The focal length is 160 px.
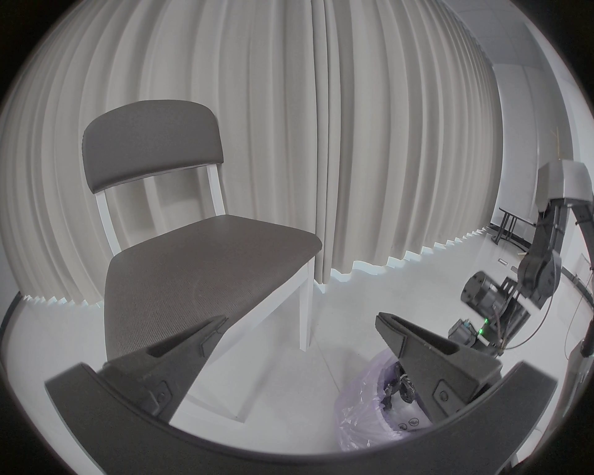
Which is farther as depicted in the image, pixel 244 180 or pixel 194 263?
pixel 244 180

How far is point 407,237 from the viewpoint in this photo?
869mm

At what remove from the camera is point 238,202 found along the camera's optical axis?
0.591 meters

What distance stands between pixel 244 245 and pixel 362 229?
0.741 meters

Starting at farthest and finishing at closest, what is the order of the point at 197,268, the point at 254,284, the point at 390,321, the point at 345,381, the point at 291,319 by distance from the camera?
the point at 291,319 > the point at 345,381 > the point at 197,268 > the point at 254,284 > the point at 390,321

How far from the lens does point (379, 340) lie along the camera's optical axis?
1.671 ft

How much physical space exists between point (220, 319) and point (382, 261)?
97.7 cm

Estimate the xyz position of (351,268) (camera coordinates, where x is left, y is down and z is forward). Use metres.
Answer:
(-0.302, 0.168, 0.856)

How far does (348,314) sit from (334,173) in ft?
1.939

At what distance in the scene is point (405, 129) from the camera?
0.576 metres

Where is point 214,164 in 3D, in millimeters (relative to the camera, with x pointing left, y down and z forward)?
(266, -240, 458)

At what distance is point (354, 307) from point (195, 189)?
0.848 meters

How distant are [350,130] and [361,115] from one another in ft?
0.272

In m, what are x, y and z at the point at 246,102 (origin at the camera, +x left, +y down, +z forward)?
(0.190, -0.519, 0.478)

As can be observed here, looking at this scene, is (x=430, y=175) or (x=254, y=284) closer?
(x=254, y=284)

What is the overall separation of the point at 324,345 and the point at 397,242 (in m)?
0.763

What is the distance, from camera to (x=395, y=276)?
0.850 meters

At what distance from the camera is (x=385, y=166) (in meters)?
0.696

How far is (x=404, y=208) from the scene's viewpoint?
2.692 ft

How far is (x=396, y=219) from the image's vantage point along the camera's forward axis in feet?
2.530

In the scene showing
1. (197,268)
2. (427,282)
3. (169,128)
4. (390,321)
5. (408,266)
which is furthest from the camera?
(408,266)

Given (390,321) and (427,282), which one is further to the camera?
(427,282)

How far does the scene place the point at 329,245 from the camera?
70.8cm
